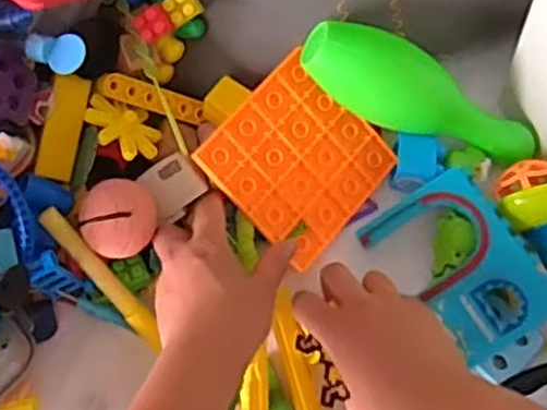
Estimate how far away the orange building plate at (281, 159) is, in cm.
55.6
